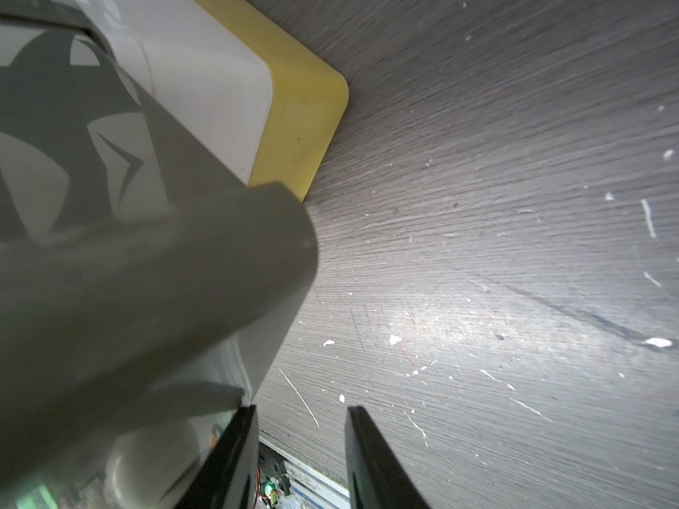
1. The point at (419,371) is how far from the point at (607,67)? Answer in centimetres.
19.7 cm
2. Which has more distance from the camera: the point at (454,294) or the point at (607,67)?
The point at (454,294)
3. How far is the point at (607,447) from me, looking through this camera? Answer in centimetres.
17.8 cm
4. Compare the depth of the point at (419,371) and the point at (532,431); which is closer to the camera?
The point at (532,431)
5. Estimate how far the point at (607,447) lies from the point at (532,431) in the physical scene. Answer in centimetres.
3.4 cm
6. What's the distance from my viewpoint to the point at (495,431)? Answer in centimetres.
21.4 cm
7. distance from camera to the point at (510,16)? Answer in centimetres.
14.4 cm
